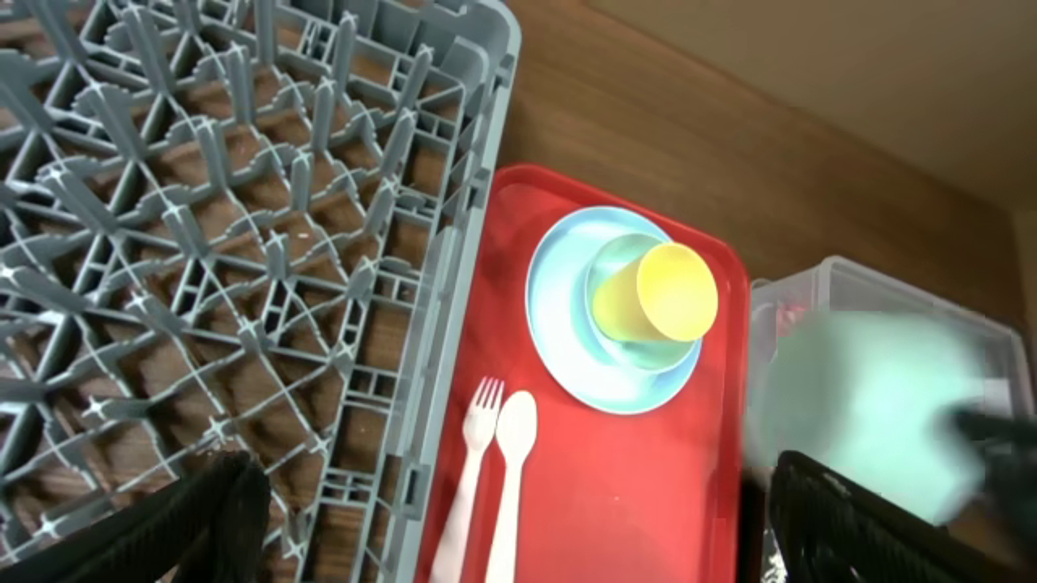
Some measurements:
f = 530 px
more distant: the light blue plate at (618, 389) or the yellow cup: The light blue plate
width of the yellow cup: 94 millimetres
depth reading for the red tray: 443 millimetres
